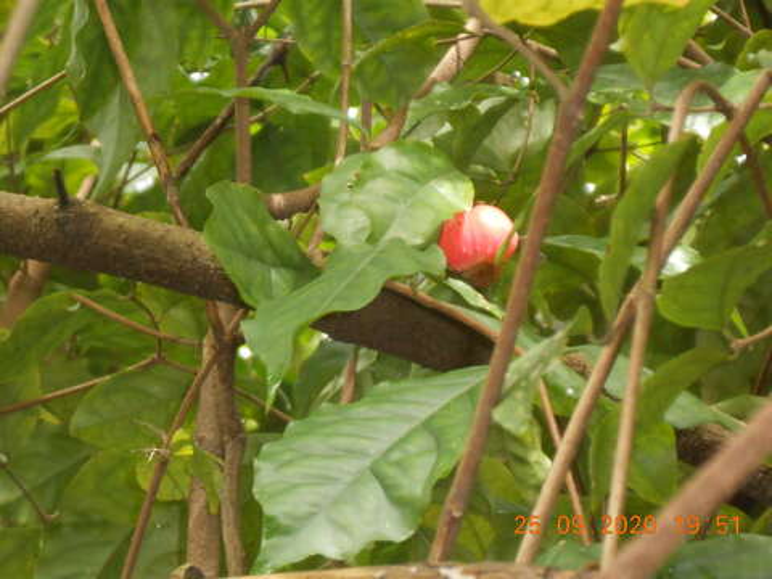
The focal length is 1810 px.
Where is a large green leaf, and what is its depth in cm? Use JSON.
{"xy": [370, 462], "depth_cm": 79.3}
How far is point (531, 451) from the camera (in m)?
0.808
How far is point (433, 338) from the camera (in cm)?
98.9
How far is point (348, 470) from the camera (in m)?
0.785
